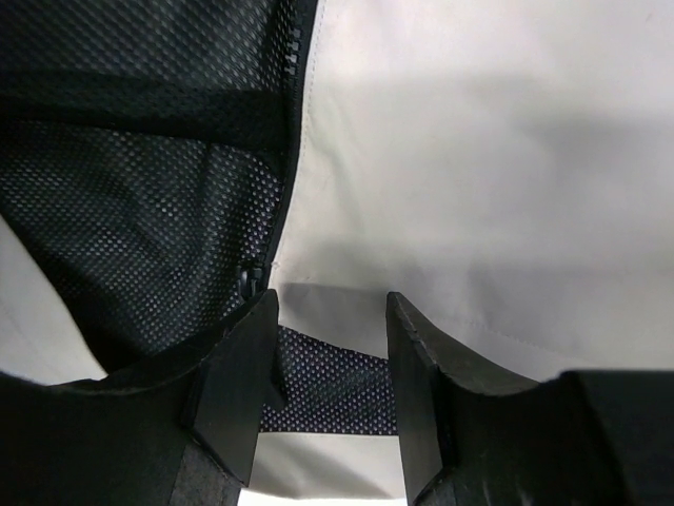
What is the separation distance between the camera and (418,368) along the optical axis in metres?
0.084

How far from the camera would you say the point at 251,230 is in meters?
0.151

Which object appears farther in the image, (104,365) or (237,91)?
(104,365)

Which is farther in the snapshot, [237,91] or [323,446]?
[323,446]

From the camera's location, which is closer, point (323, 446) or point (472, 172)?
point (472, 172)

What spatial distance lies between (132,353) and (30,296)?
45 mm

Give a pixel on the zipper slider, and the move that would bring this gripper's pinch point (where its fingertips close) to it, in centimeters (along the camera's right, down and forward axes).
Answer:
[251,281], offset (-3.0, -0.7, 0.6)

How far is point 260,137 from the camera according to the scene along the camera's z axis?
137mm

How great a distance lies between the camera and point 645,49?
0.395 feet

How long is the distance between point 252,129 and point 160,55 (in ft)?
0.113

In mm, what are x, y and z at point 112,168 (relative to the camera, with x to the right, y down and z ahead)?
(-83, -29, 146)

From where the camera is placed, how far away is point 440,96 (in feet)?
0.428

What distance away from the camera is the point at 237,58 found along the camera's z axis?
0.410ft

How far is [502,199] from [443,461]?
0.099m

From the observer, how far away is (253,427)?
0.371 ft

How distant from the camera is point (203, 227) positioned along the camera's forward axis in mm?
150

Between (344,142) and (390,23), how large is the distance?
38 millimetres

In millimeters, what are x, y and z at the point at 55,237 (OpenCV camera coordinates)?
(-112, -5, 159)
